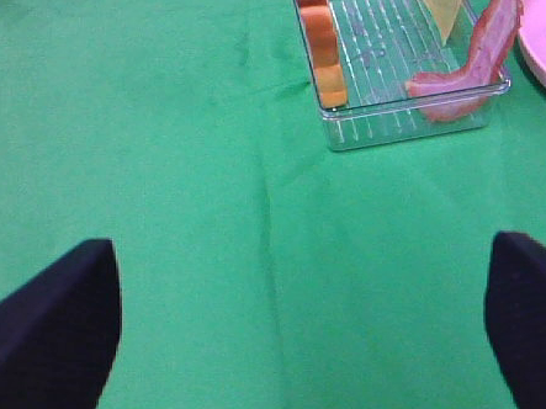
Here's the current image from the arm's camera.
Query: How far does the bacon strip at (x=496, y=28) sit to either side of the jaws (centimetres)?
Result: 14.1 centimeters right, more or less.
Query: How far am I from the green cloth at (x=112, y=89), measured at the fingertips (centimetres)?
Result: It's 41.9 centimeters.
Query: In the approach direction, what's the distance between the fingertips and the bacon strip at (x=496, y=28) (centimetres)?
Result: I'd say 31.6 centimeters.
